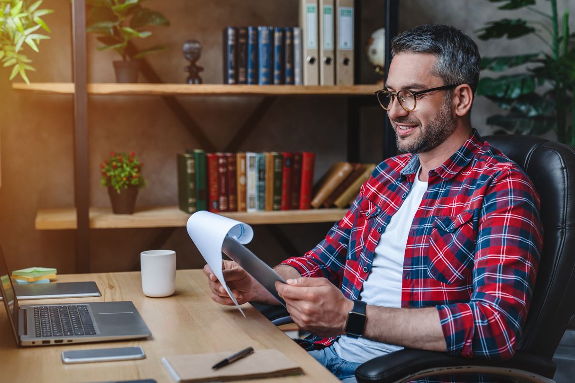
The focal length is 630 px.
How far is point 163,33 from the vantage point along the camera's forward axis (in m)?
2.64

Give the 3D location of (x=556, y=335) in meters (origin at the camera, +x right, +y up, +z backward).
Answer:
(0.54, -0.29, -1.26)

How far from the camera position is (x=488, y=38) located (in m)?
2.69

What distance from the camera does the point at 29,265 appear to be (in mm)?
2627

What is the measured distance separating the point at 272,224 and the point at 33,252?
1.03 metres

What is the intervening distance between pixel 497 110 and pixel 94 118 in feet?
6.09

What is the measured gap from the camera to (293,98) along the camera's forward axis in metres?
2.84

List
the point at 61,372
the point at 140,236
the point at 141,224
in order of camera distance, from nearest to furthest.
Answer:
1. the point at 61,372
2. the point at 141,224
3. the point at 140,236

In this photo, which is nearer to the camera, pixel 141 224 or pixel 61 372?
pixel 61 372

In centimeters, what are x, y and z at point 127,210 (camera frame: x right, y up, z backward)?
(-61, -7, -239)

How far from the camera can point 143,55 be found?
7.95ft

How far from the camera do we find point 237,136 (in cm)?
277

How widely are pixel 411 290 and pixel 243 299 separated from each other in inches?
14.7

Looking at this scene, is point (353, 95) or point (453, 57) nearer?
point (453, 57)

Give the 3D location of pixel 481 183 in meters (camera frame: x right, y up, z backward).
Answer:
(0.42, 0.02, -1.34)

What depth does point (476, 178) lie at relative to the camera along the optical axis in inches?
54.4

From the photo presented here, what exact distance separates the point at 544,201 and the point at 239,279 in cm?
68

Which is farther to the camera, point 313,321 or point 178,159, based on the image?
point 178,159

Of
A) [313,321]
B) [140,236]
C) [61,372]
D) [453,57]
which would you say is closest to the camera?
[61,372]

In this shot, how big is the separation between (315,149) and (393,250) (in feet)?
4.78

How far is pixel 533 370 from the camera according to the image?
117 centimetres

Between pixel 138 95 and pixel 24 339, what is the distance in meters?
1.74

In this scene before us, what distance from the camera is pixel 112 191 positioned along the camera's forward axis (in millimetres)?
2376
